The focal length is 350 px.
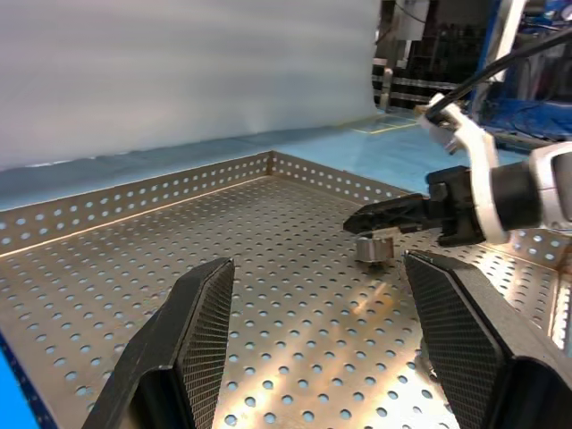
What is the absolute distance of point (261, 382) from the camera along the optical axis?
0.678ft

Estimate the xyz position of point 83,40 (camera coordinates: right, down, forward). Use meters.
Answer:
(-0.279, -0.246, 0.479)

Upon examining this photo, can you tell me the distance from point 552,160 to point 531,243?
0.153 m

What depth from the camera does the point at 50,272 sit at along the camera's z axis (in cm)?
28.3

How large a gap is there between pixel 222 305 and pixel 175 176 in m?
0.356

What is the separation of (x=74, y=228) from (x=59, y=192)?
0.115 m

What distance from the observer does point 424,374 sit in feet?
0.719

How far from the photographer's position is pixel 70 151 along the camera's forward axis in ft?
1.682

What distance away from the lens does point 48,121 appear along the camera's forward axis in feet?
1.587

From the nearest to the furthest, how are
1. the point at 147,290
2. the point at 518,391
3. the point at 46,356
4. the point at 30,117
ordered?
the point at 518,391, the point at 46,356, the point at 147,290, the point at 30,117

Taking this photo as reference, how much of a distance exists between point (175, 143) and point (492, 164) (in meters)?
0.526

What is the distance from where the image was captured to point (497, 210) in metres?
0.243

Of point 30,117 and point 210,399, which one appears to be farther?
point 30,117

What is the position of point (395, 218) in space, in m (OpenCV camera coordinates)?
(0.095, 0.000, 0.305)

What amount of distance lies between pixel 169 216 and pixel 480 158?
0.308 m

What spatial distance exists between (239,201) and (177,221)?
0.090m

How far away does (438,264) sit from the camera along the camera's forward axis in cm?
8.7

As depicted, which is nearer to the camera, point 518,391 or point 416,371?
point 518,391

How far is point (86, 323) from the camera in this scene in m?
0.236

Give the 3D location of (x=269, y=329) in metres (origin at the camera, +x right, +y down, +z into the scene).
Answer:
(-0.011, 0.078, 0.245)

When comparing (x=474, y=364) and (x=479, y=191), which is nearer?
(x=474, y=364)

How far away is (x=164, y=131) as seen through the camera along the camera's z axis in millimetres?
616

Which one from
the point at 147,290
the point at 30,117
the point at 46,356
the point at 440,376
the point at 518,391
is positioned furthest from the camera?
the point at 30,117
